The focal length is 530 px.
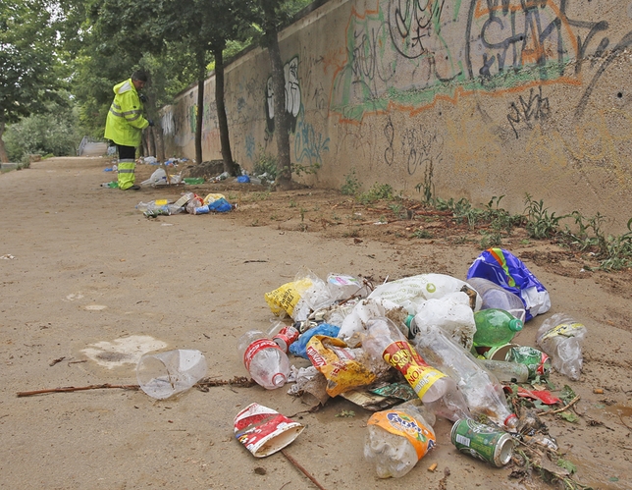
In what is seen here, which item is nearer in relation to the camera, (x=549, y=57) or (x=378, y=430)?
(x=378, y=430)

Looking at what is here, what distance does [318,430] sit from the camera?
1967mm

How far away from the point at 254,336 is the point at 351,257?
5.69ft

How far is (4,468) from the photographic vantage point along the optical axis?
1.73 m

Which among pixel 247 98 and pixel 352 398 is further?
pixel 247 98

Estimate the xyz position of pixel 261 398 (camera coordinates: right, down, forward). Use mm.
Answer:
(-228, 641, 2225)

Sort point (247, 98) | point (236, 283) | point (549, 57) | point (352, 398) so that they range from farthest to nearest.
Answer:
point (247, 98), point (549, 57), point (236, 283), point (352, 398)

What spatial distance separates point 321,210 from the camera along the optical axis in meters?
6.91

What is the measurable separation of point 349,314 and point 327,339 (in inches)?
12.8

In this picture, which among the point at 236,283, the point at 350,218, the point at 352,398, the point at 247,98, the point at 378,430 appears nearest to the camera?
the point at 378,430

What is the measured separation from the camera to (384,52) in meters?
7.35

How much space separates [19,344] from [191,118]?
19.6 metres

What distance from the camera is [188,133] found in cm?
2205

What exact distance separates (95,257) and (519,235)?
3.77 metres

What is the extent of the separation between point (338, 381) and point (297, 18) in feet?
30.7

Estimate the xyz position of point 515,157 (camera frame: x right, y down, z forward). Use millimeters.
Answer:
(1967, -860, 5234)

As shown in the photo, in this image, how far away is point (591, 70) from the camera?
4348mm

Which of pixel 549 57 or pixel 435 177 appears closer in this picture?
pixel 549 57

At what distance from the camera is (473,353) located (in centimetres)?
246

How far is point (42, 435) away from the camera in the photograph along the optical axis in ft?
6.30

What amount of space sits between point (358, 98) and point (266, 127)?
455 centimetres

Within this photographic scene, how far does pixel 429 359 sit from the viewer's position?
2291mm

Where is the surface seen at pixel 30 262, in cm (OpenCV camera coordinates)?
(-236, 15, 440)
